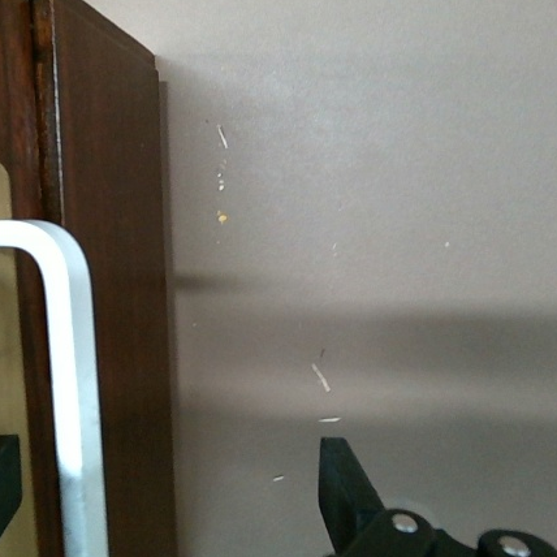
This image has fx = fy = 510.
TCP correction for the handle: 30mm left, 67mm up
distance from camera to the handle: 136mm
